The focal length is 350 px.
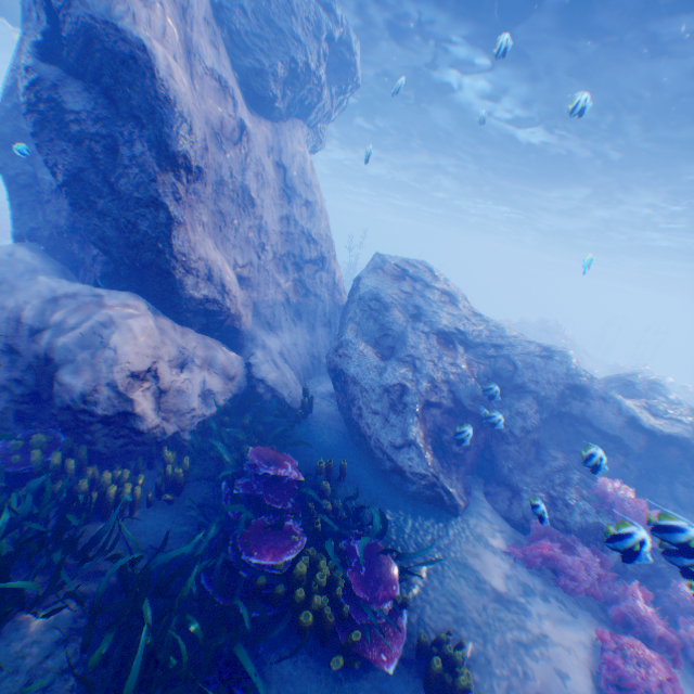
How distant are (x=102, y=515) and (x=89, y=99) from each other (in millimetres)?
6488

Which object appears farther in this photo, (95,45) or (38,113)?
(38,113)

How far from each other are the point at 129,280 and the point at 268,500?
16.6ft

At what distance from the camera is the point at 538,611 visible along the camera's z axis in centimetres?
560

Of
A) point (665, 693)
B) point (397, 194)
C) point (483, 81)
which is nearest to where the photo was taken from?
point (665, 693)

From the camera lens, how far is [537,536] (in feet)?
22.5

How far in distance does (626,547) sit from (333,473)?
448cm

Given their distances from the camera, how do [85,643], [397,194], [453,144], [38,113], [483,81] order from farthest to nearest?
[397,194]
[453,144]
[483,81]
[38,113]
[85,643]

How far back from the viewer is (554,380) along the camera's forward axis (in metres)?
9.14

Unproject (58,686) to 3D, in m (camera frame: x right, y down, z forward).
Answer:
(-2.53, 2.97, 3.03)

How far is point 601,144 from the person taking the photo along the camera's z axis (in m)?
15.4

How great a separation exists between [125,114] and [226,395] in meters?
5.12

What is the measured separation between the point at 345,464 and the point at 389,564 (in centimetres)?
189

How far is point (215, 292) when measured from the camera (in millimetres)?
7348

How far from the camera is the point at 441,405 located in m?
8.41

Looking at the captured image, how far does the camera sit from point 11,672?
2963mm

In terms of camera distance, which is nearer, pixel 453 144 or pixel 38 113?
pixel 38 113

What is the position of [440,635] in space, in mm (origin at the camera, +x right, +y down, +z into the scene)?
(1242, 3826, 4594)

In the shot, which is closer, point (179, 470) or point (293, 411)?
point (179, 470)

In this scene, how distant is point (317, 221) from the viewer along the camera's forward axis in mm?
11492

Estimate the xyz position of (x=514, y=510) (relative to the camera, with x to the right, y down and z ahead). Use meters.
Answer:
(3.59, 3.49, 7.43)

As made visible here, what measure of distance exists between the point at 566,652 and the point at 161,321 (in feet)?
28.3

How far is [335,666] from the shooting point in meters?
3.96
